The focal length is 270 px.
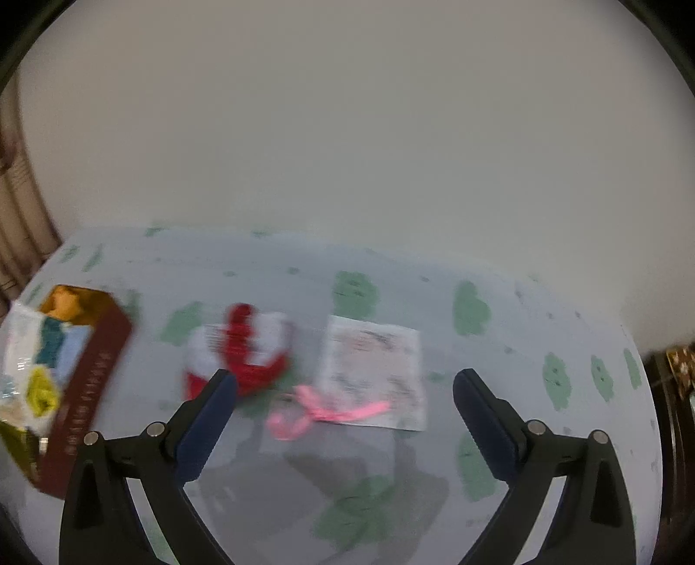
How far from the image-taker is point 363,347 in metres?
0.222

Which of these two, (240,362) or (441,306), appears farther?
(441,306)

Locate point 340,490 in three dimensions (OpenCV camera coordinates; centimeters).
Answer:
(-0.4, 13.7, 14.9)

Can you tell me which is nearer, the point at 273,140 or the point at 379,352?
the point at 379,352

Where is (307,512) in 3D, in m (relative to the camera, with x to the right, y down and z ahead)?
(-0.027, 0.149, 0.136)

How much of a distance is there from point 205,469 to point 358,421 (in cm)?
12.5

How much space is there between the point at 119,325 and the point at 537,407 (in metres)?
0.425

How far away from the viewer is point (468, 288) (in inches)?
11.13

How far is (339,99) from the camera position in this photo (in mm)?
209

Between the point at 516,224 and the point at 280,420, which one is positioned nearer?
the point at 280,420

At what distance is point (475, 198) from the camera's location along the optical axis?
0.255m

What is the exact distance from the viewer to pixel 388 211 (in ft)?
0.950

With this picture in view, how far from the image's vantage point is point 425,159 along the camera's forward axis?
0.239m

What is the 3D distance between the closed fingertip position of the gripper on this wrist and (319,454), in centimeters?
9.1

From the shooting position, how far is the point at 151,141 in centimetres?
25.2

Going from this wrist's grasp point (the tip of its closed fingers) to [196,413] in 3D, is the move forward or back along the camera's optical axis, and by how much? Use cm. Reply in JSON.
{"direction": "back", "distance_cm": 5.8}

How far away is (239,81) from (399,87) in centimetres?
16.6

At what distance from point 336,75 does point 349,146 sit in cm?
7.8

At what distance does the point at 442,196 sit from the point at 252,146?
0.219 metres

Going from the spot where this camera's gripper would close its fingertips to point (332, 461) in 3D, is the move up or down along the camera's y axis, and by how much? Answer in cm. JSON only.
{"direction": "down", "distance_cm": 8.3}

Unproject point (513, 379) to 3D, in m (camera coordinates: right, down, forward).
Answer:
(0.158, 0.081, 0.211)

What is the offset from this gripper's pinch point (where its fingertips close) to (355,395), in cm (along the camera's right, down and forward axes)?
(0.5, 3.9, 6.0)

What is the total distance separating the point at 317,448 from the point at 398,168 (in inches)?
10.46

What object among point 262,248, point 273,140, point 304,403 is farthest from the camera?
point 262,248

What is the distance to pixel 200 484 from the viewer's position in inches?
5.43

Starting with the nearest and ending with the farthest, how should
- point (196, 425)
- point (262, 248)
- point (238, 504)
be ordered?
point (196, 425) < point (238, 504) < point (262, 248)

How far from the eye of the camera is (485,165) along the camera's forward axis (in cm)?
22.6
